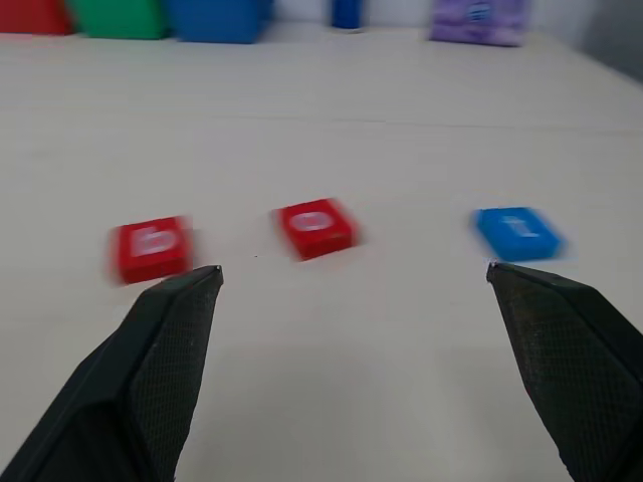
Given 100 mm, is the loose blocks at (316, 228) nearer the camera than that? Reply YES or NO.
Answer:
NO
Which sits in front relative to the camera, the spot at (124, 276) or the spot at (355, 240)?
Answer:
the spot at (124, 276)
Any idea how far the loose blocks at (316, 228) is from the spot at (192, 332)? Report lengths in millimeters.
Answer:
roughly 118 mm
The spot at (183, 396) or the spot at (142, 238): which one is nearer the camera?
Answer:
the spot at (183, 396)
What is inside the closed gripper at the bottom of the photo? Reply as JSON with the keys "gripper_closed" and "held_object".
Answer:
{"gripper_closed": false, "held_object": null}
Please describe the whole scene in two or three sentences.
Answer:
Three small square pieces, two red and one blue, lie spread out on a pale tabletop, each with a whitish marking on top. Along the back are some blurry items, including red, green and blue box-like shapes and a purple package. Two dark gripper fingers reach in from the lower left and lower right.
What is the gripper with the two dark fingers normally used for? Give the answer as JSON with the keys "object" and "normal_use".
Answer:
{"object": "gripper", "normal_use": "grasping, holding and moving things"}
